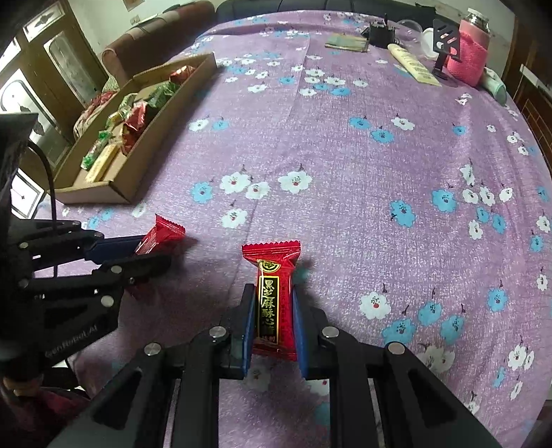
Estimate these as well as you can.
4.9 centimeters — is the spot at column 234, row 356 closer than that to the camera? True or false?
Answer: false
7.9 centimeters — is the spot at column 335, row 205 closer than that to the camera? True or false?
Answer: false
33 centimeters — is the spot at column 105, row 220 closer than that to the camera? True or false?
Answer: true
